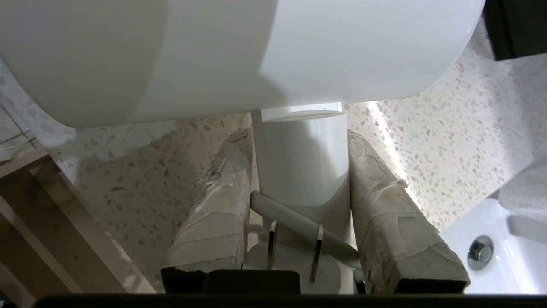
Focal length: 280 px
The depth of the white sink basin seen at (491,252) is 47cm.
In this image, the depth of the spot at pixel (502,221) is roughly 47cm.
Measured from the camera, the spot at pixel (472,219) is 45cm away.
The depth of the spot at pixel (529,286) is 49cm.
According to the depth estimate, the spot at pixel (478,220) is 45cm from the camera.
